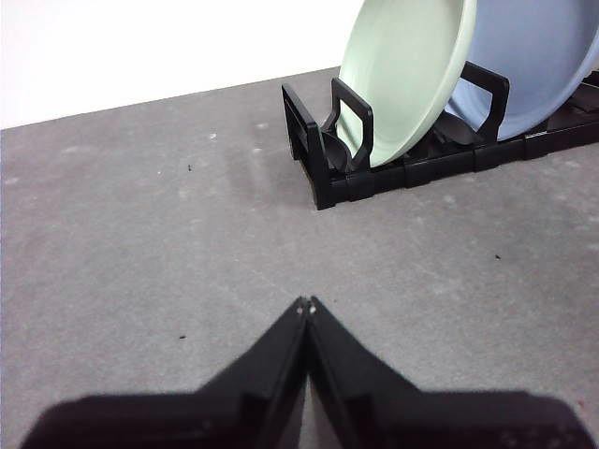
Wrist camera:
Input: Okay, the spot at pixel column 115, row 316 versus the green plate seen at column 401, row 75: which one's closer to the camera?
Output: the spot at pixel column 115, row 316
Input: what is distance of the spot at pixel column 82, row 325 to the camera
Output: about 28.5 centimetres
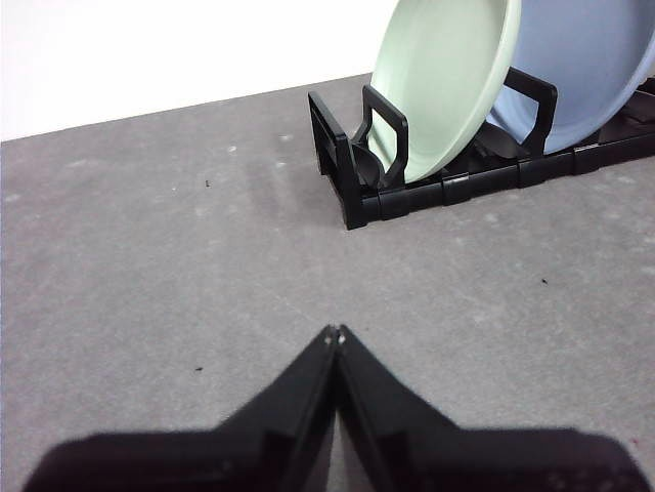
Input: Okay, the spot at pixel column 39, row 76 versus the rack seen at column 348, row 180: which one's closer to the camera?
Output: the rack seen at column 348, row 180
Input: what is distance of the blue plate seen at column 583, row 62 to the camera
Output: about 37.8 centimetres
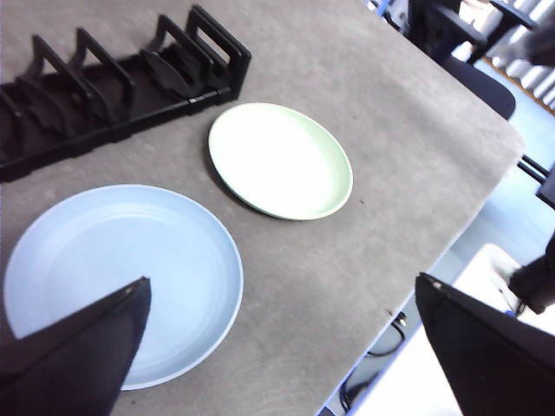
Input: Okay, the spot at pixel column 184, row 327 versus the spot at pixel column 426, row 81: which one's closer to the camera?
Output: the spot at pixel column 184, row 327
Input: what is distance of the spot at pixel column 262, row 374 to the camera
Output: about 36.9 centimetres
